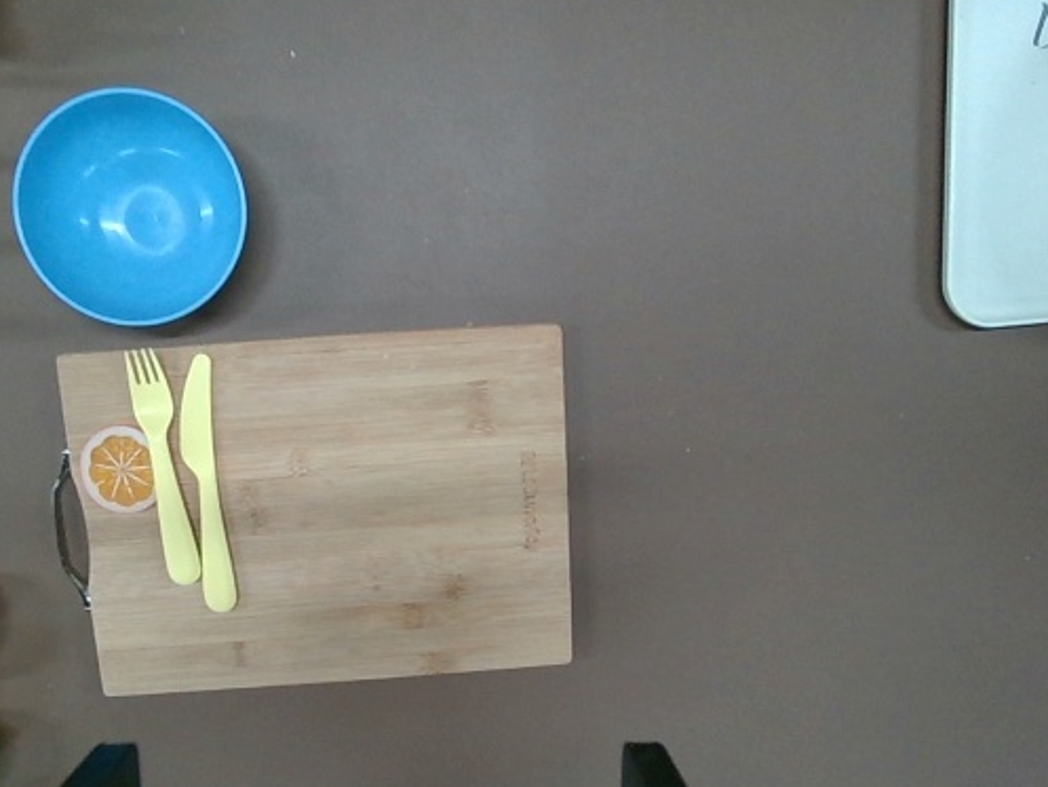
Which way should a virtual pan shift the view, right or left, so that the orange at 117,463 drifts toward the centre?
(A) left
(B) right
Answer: (A)
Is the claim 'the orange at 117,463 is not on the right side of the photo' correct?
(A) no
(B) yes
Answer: (B)
